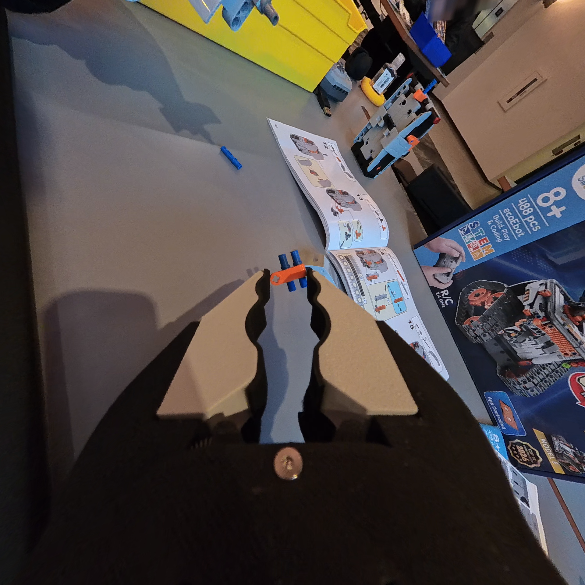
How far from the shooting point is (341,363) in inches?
3.03

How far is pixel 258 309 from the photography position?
10.3 centimetres

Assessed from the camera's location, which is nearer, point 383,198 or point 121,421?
point 121,421

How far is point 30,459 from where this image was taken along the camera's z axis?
9.3 cm

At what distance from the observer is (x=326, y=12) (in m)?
0.292

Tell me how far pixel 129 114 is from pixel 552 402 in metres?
0.501

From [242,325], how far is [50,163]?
163mm

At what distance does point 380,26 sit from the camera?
5.569ft

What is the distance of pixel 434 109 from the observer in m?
0.309

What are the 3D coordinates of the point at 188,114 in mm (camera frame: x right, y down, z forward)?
(-95, -164, 225)

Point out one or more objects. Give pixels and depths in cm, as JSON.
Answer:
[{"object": "part-built model", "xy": [395, 132], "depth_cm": 33.0}, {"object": "yellow bin", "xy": [285, 41], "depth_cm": 31.0}, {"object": "kit box", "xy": [522, 316], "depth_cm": 28.9}, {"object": "open instruction booklet", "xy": [348, 221], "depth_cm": 27.9}, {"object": "loose blue pin", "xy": [231, 157], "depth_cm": 22.9}]

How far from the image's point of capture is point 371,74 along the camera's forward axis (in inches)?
80.21

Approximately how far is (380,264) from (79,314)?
281 mm

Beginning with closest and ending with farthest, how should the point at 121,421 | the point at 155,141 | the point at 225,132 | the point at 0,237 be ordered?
the point at 121,421, the point at 0,237, the point at 155,141, the point at 225,132

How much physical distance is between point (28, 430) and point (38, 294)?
0.063 metres

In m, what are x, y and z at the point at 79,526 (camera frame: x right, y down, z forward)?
(-0.039, 0.043, 0.045)

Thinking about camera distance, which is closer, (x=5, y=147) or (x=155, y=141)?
(x=5, y=147)

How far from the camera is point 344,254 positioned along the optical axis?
0.266m
